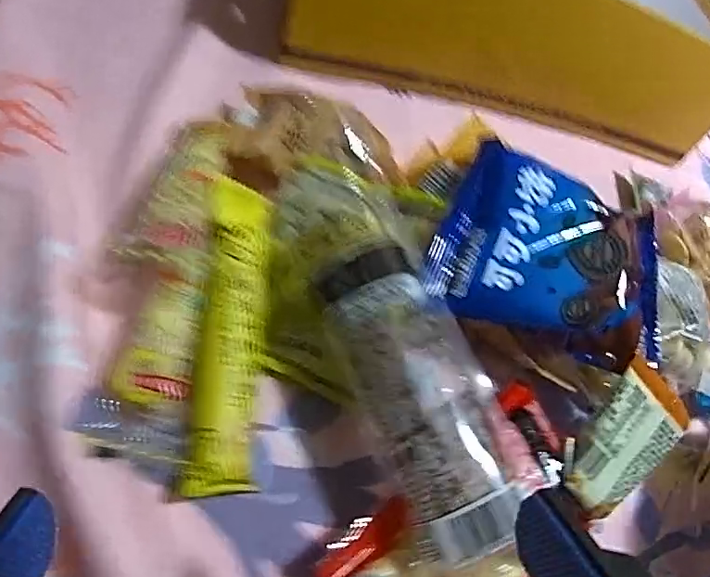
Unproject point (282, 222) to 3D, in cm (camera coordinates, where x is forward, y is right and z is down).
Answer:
(26.1, -3.3, -3.1)

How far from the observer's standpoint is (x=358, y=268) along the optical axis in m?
0.221

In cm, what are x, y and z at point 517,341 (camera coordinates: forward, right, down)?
(25.7, 7.6, 2.4)

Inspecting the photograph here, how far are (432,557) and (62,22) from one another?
1.271ft

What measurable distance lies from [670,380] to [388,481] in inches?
5.78

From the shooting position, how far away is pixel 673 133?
376 mm

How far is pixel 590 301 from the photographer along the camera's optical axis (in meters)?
0.230

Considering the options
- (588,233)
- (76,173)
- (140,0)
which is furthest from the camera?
(140,0)

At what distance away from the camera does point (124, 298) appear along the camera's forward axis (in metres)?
0.240

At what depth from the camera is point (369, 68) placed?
1.136ft

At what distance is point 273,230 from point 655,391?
19.0 cm

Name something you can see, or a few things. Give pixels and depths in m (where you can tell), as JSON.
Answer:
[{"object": "blue packet", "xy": [533, 250], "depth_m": 0.241}, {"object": "pink flowered cloth", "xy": [6, 260], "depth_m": 0.229}, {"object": "clear packet", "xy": [422, 390]}]

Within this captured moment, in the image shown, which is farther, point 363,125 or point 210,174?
point 363,125

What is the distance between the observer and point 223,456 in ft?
0.673

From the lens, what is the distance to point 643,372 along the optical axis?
0.752 feet

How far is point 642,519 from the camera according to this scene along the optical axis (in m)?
0.262

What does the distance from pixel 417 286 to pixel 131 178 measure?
0.160m

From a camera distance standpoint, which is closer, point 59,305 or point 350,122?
point 59,305
